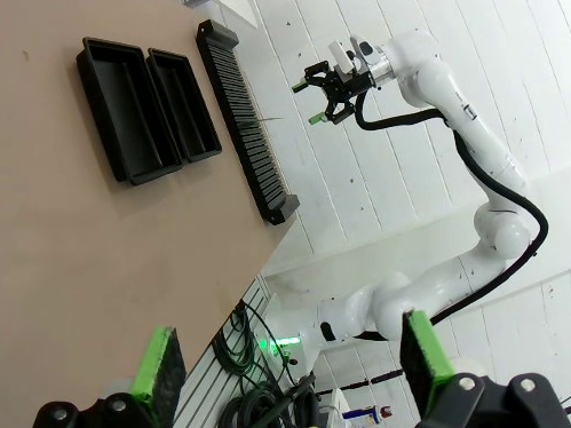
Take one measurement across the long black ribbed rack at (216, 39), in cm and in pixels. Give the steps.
True span ≈ 47.2 cm
Edge pixels: (209, 21), (284, 221)
Apparent span = √((284 − 209)² + (221 − 21)²) = 214 px
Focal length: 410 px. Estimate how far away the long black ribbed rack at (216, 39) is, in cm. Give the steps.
Depth = focal length × true span ÷ apparent span = 410 × 47.2 ÷ 214 = 90.4 cm
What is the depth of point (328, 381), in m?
2.23
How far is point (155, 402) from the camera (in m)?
0.10
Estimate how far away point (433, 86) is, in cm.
82.6
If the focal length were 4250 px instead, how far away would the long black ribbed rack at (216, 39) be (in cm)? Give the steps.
Depth = focal length × true span ÷ apparent span = 4250 × 47.2 ÷ 214 = 937.4 cm
